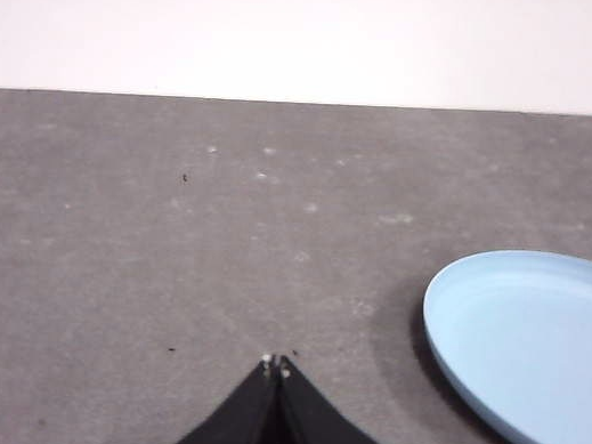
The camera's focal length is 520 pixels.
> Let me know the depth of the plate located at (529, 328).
345 mm
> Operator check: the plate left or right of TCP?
Right
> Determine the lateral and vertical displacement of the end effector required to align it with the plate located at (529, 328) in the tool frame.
167 mm right, 87 mm down
